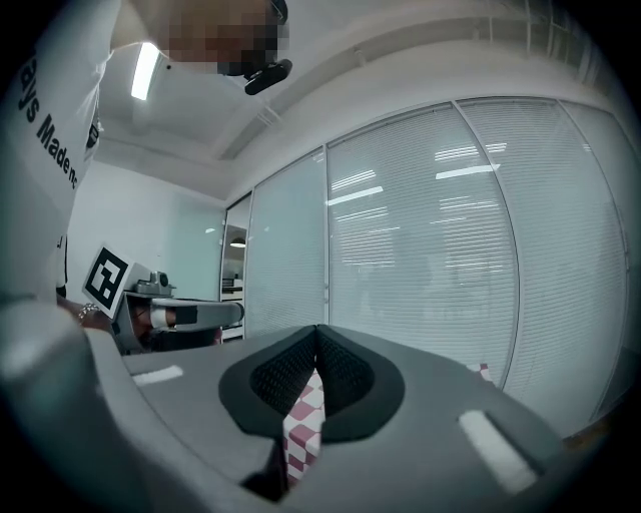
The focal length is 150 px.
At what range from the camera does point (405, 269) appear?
75.2 centimetres

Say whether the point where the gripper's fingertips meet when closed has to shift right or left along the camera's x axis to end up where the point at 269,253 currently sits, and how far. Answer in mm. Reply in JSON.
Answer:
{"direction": "left", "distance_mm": 464}

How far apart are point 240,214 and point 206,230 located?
600 millimetres

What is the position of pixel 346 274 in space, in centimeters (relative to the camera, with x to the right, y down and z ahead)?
(17.0, 13.3, 95.0)

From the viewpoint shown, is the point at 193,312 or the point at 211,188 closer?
the point at 193,312

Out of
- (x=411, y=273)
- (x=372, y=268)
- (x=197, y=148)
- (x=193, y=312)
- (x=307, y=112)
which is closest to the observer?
(x=193, y=312)

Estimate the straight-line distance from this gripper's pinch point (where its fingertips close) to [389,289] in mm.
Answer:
802

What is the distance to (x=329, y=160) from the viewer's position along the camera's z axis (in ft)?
3.787

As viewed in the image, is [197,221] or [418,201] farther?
[197,221]

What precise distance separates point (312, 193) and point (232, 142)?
2.092m

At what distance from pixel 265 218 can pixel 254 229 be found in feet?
0.720

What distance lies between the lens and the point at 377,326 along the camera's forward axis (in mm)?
789

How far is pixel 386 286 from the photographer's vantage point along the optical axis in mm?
799

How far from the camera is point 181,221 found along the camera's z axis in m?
1.718

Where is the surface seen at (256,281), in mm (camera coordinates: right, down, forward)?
(-643, 288, 1483)

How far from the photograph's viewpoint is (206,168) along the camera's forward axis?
202.9cm

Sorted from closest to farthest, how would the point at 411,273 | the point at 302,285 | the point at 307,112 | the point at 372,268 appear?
the point at 411,273
the point at 372,268
the point at 302,285
the point at 307,112

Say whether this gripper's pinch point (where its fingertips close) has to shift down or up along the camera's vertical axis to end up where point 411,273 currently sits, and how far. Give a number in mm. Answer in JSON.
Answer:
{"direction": "down", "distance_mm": 53}

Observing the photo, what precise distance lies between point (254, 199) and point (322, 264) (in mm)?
1288

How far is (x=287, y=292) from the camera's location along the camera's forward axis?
121.0 cm

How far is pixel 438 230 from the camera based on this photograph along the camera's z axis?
0.667 meters

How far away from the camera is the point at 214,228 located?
7.022 ft

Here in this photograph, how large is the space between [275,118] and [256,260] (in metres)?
1.853

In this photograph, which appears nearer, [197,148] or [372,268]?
[372,268]

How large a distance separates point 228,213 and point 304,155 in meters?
1.719

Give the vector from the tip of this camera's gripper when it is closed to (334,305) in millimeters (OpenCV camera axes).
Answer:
(104, 289, 856)

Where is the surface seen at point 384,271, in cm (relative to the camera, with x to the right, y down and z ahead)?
(36.8, 10.2, 81.9)
